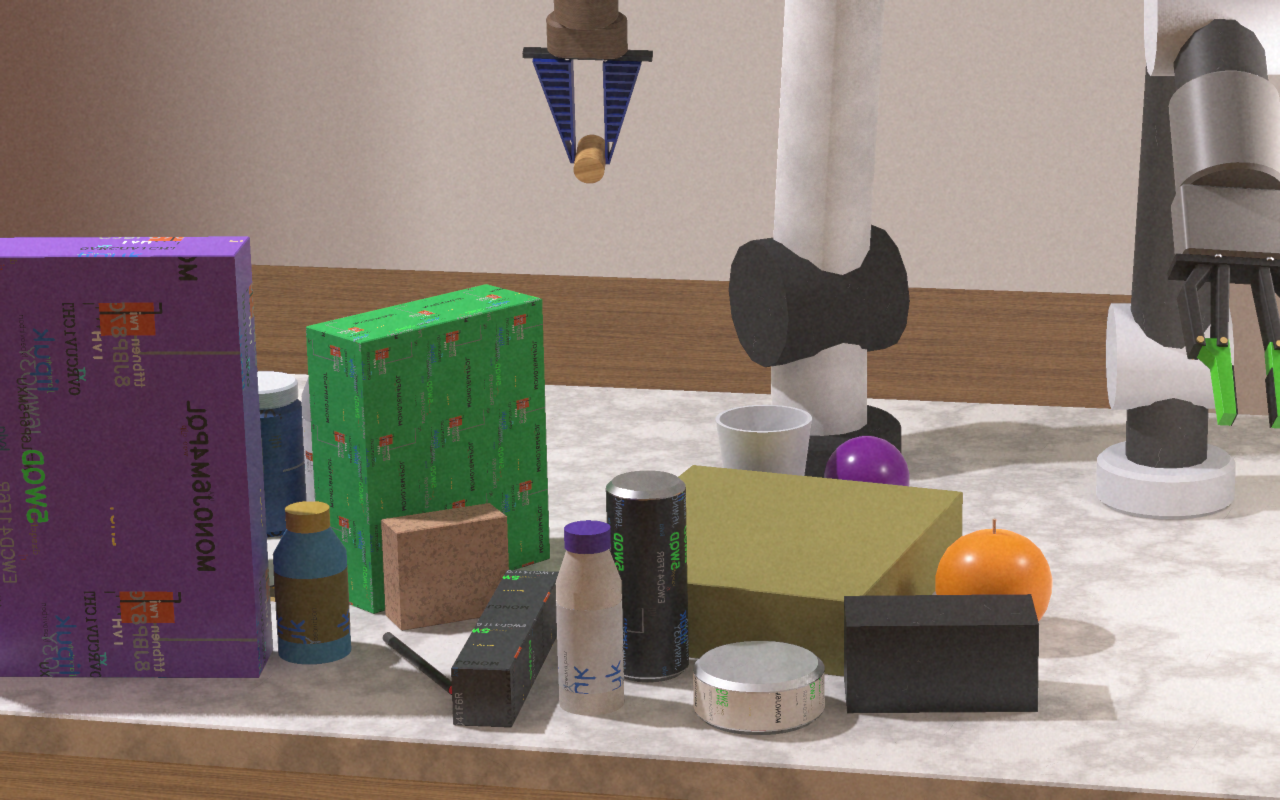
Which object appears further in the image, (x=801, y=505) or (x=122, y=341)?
(x=801, y=505)

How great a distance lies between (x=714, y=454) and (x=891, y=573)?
456 millimetres

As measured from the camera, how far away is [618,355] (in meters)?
6.27

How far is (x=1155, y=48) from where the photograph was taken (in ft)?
6.91

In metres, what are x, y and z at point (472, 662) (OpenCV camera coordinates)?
(-0.108, 0.169, 2.016)

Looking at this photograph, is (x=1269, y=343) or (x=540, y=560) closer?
(x=1269, y=343)

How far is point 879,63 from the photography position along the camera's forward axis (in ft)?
7.94

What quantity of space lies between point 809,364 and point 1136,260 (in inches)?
11.14

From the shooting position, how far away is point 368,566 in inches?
87.23

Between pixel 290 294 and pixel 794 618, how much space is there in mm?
4808

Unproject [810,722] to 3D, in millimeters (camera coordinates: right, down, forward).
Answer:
(109, 207, 2003)

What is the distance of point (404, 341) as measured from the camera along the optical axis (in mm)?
2194

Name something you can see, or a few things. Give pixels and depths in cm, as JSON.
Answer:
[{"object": "bottle", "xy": [589, 622], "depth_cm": 201.4}]

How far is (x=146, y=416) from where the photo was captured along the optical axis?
2060mm

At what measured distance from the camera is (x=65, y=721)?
2.05 meters

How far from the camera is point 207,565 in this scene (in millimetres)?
2087

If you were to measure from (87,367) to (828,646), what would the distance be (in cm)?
52.3

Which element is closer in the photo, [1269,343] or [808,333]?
[1269,343]
